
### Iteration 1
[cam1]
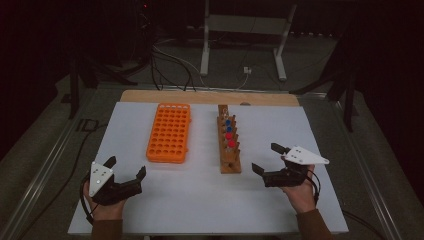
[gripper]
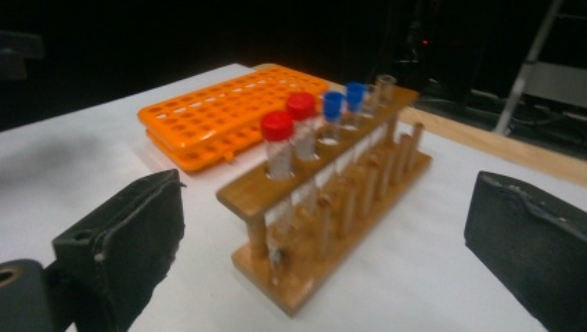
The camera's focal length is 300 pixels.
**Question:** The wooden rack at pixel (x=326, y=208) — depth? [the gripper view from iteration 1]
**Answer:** roughly 20.4cm

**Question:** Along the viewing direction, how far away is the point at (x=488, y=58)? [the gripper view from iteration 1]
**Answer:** roughly 186.3cm


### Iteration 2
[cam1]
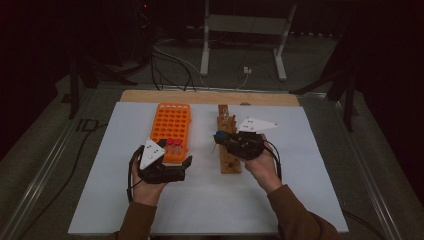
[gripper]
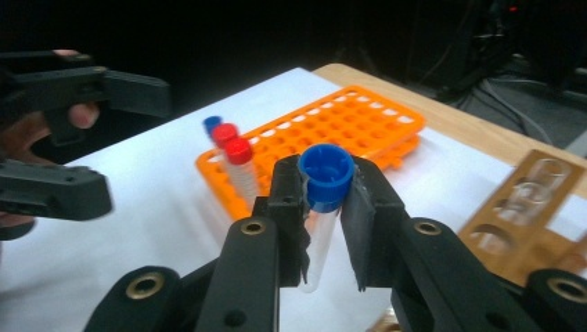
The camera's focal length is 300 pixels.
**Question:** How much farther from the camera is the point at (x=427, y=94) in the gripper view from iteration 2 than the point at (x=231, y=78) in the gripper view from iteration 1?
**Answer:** 96.0cm

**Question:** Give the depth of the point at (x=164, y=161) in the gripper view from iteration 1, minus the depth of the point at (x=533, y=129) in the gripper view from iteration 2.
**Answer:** -97.8cm

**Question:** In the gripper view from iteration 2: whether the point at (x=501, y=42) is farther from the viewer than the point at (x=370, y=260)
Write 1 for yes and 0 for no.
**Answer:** 1

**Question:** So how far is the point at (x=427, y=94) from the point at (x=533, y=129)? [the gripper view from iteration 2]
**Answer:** roughly 49.1cm

